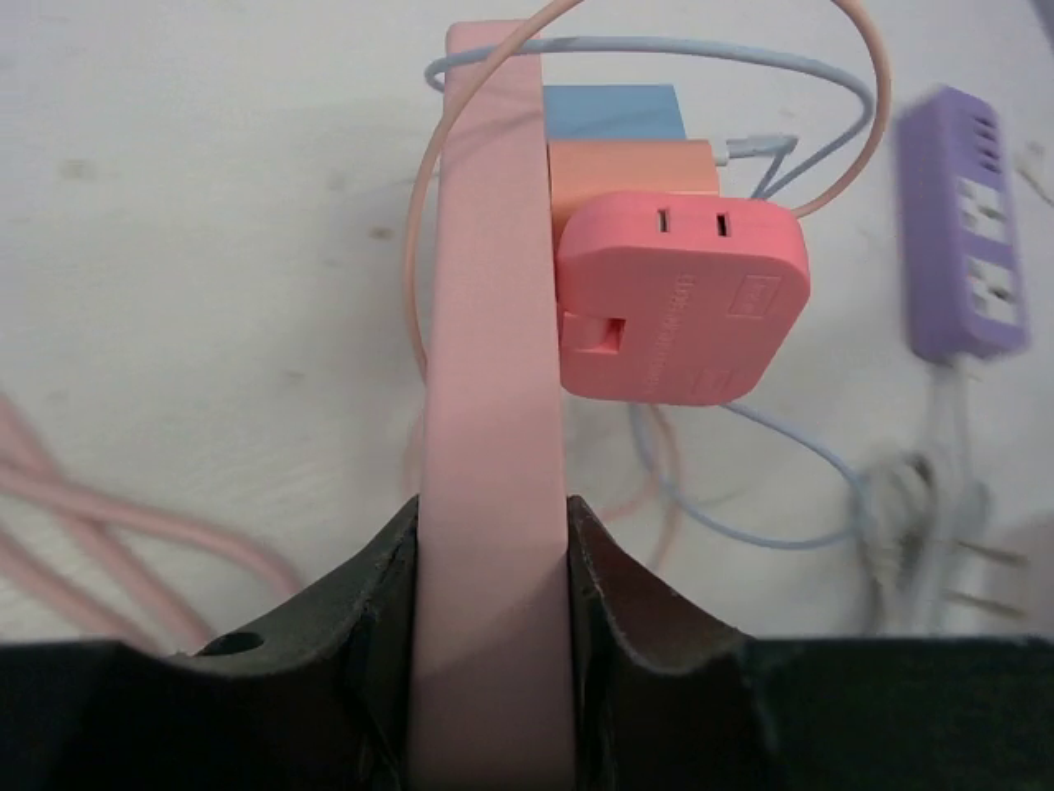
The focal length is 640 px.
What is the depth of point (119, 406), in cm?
21.8
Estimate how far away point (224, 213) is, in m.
0.244
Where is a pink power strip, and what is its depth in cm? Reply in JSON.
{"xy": [489, 313], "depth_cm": 13.4}
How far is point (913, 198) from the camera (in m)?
0.369
